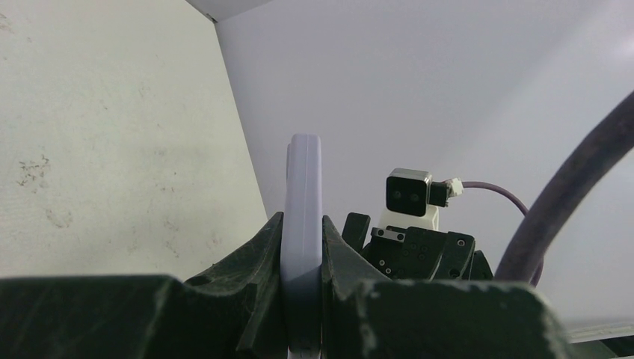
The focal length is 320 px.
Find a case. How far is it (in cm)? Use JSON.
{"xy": [302, 179], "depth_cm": 11.4}
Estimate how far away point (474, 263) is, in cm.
33.7
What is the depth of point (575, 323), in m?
0.762
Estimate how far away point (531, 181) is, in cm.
73.2
